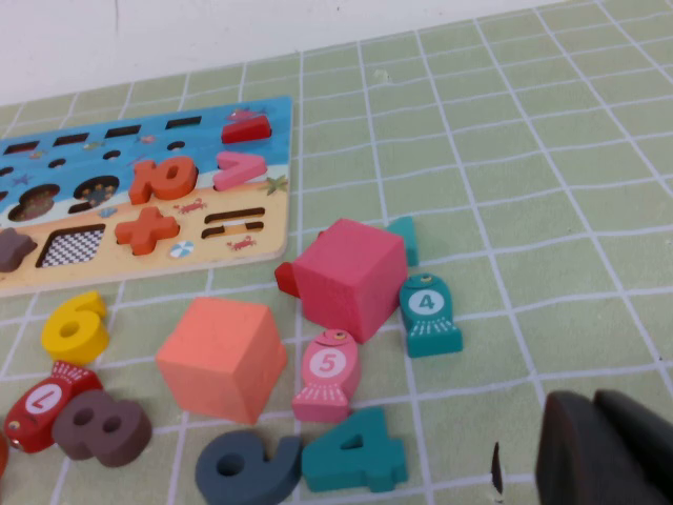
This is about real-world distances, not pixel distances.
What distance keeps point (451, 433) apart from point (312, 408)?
5.7 centimetres

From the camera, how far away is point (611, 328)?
284 mm

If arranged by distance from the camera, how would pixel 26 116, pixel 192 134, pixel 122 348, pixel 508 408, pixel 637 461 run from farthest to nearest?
pixel 26 116 > pixel 192 134 > pixel 122 348 > pixel 508 408 > pixel 637 461

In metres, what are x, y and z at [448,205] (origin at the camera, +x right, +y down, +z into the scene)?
(0.069, -0.031, 0.366)

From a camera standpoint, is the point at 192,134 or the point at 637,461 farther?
the point at 192,134

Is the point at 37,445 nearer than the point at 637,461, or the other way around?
the point at 637,461

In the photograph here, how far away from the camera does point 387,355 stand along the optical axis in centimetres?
29.0

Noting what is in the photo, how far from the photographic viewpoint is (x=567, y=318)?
0.959 feet

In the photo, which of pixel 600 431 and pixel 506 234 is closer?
pixel 600 431

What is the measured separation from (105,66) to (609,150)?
417 millimetres

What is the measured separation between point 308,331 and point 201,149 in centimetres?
19.4

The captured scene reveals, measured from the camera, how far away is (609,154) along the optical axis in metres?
0.382

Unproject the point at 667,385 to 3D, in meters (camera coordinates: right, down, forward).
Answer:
(0.137, 0.051, 0.259)

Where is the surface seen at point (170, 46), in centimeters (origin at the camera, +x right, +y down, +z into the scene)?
(-13.6, -18.4, 55.3)

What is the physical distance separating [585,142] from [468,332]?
173mm

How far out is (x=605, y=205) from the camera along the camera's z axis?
347 mm

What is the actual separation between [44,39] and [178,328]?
15.45 inches

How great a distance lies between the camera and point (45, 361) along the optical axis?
1.042 ft

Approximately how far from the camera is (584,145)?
1.285 feet

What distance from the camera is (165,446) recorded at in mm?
269

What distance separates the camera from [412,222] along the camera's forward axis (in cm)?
33.4

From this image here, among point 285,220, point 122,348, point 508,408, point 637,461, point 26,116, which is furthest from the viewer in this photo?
point 26,116

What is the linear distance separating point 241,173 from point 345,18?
0.221 metres
